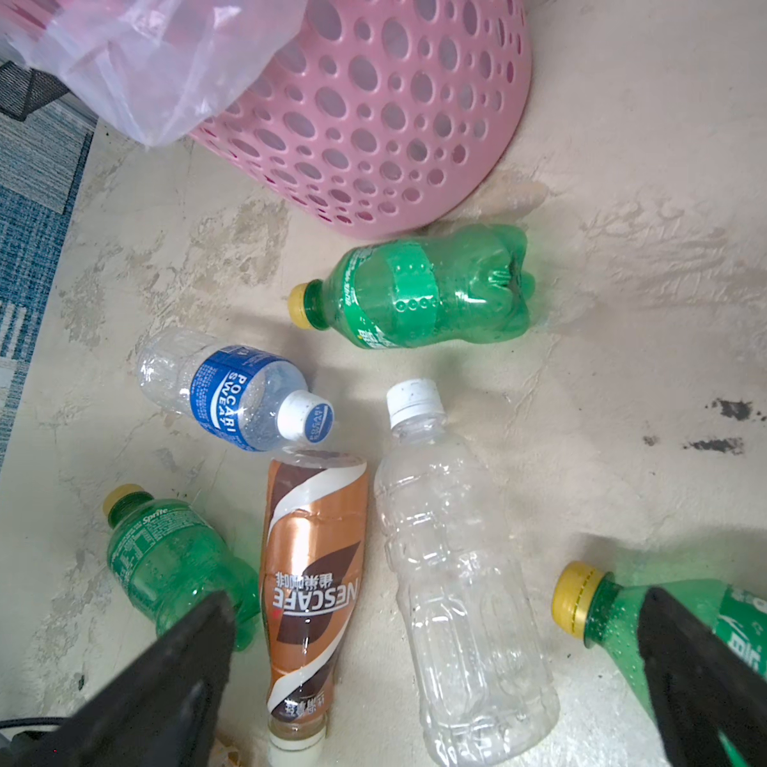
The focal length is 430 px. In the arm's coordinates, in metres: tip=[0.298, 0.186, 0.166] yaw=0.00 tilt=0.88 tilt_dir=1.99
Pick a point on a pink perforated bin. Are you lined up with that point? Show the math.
Pink perforated bin: at (375, 121)
Where the gripper would land, going straight down: (560, 570)
Error right in the image: about -0.049 m
Error up in the image: about 0.195 m
Image right, in the arm's axes = (cos(yaw), sin(yaw)) = (cos(0.00), sin(0.00)) = (1.000, 0.000)
Image up, in the arm's axes = (-sin(yaw), cos(yaw)) = (0.000, 1.000)
Move = error right * image right + error up * image up = -0.049 * (1.000, 0.000) + 0.195 * (0.000, 1.000) = (-0.049, 0.195) m
New position = tip + move = (0.298, 0.186) + (-0.049, 0.195) = (0.249, 0.381) m
Distance to move = sqrt((-0.049)^2 + 0.195^2) = 0.201 m
Lined up (within 0.02 m)? 0.201 >= 0.02, so no
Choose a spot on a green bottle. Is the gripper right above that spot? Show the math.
Green bottle: at (418, 291)
Where the gripper would land, going straight down: (560, 570)
Error right in the image: about -0.050 m
Error up in the image: about 0.131 m
Image right, in the arm's axes = (cos(yaw), sin(yaw)) = (cos(0.00), sin(0.00)) = (1.000, 0.000)
Image up, in the arm's axes = (-sin(yaw), cos(yaw)) = (0.000, 1.000)
Move = error right * image right + error up * image up = -0.050 * (1.000, 0.000) + 0.131 * (0.000, 1.000) = (-0.050, 0.131) m
New position = tip + move = (0.298, 0.186) + (-0.050, 0.131) = (0.248, 0.317) m
Distance to move = sqrt((-0.050)^2 + 0.131^2) = 0.140 m
Lined up (within 0.02 m)? 0.140 >= 0.02, so no
